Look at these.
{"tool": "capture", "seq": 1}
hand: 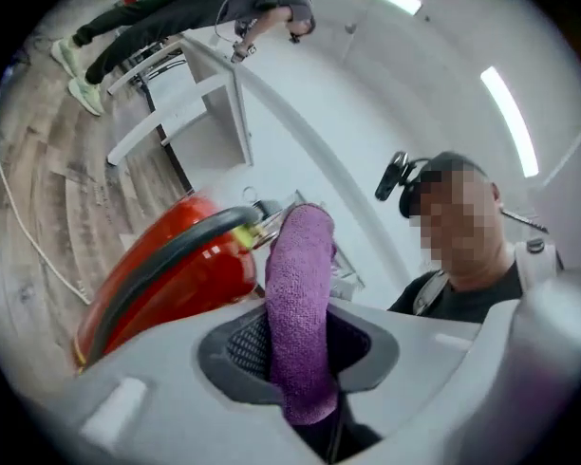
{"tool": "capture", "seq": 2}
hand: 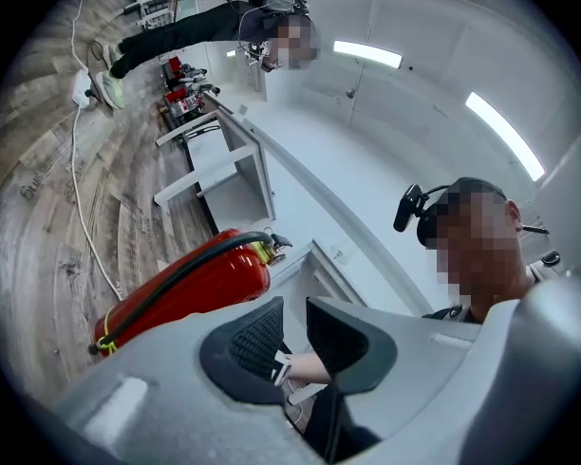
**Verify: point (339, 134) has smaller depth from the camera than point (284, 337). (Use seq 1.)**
No

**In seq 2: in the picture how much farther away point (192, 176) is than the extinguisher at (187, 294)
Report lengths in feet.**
Approximately 1.7 ft

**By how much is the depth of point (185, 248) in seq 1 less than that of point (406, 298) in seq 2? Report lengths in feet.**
3.7 ft

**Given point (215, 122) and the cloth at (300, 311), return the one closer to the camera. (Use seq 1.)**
The cloth at (300, 311)

